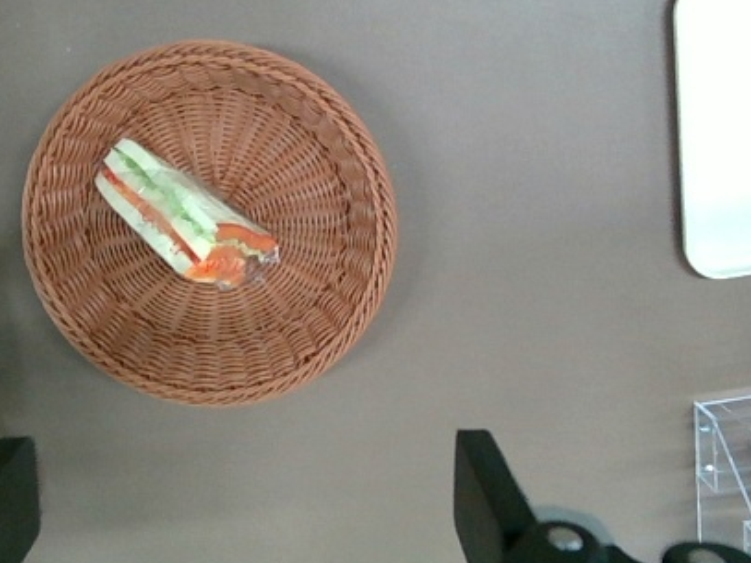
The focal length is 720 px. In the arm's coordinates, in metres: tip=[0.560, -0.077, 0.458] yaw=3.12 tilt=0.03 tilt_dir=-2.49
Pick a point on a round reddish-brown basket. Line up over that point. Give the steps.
Round reddish-brown basket: pixel (233, 113)
Going straight down, the gripper lands at: (317, 186)
Error right in the image ≈ -0.066 m
Error up in the image ≈ 0.062 m
Image right, in the arm's axes = (cos(yaw), sin(yaw)) = (cos(3.12), sin(3.12)) = (-1.000, 0.022)
Image up, in the arm's axes = (-sin(yaw), cos(yaw)) = (-0.022, -1.000)
Move = error right · image right + error up · image up = -0.066 · (-1.000, 0.022) + 0.062 · (-0.022, -1.000) = (0.065, -0.063) m
New position = tip + move = (0.560, -0.077) + (0.065, -0.063) = (0.625, -0.140) m
Length of the move = √(0.065² + (-0.063)²) = 0.091 m
Lined up already (within 0.02 m)? 0.091 ≥ 0.02, so no
